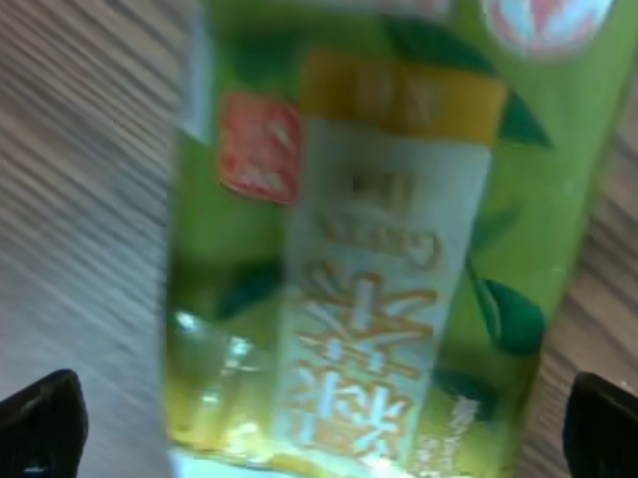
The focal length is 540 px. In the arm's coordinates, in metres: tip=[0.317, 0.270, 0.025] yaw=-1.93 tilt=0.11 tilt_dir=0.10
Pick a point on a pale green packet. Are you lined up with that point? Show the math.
Pale green packet: pixel (417, 42)
Going straight down, the gripper lands at: (320, 402)
Gap right in the picture ~ 0.012 m
Gap up in the picture ~ 0.061 m
Picture right, in the arm's axes = (cos(yaw), sin(yaw)) = (cos(-1.93), sin(-1.93)) = (-0.352, -0.936)
Picture up, in the arm's axes = (-sin(yaw), cos(yaw)) = (0.936, -0.352)
Move = gap right * picture right + gap up * picture up = 0.012 * (-0.352, -0.936) + 0.061 * (0.936, -0.352) = (0.053, -0.033) m
Goal = tip + move = (0.317, 0.270) + (0.053, -0.033) = (0.370, 0.237) m
Length of the move = sqrt(0.053**2 + (-0.033)**2) = 0.062 m
Lined up (within 0.02 m)? 0.062 >= 0.02, so no
